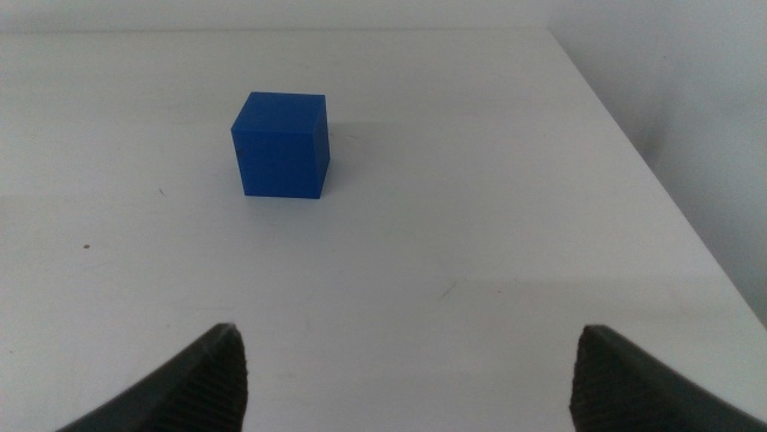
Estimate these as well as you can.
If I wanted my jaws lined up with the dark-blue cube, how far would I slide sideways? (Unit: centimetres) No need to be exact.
left 7 centimeters
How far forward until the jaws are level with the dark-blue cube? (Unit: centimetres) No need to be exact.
about 24 centimeters
